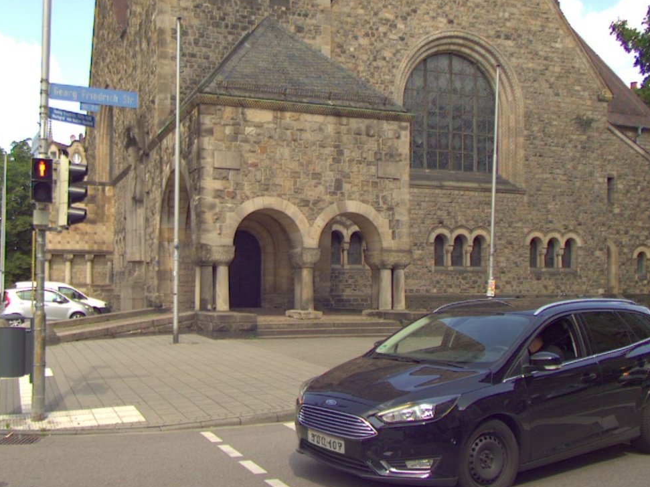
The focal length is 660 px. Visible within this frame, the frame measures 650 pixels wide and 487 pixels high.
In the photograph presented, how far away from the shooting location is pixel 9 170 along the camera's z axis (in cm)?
4402

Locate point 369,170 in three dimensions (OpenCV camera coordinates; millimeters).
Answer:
(1299, -2172, 21431)

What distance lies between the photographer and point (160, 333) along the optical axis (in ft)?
59.2

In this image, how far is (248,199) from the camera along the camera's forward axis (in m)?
19.5

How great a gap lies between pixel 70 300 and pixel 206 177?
9133 mm

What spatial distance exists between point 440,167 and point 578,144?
292 inches

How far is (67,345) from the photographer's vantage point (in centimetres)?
1540

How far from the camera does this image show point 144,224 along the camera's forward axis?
25.7m

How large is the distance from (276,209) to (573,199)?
64.6 feet

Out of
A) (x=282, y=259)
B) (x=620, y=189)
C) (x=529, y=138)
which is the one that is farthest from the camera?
(x=620, y=189)

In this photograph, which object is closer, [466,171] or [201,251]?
[201,251]

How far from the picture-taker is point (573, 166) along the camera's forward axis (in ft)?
114

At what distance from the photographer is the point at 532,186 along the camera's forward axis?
111 ft

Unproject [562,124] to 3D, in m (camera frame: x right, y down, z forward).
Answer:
(11.05, -5.39, 34.72)

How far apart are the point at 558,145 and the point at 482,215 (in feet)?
18.1

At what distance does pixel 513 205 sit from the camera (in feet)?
109

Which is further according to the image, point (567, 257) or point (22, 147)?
point (22, 147)

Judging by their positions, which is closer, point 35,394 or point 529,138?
point 35,394

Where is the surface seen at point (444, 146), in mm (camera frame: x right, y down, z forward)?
(5298, -4272, 32363)

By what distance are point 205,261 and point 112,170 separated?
648 inches

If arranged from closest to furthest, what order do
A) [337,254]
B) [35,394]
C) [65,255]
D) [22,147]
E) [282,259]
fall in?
[35,394]
[282,259]
[337,254]
[65,255]
[22,147]

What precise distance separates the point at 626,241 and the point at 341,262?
16.7 metres

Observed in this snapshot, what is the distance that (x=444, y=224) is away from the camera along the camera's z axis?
31302mm
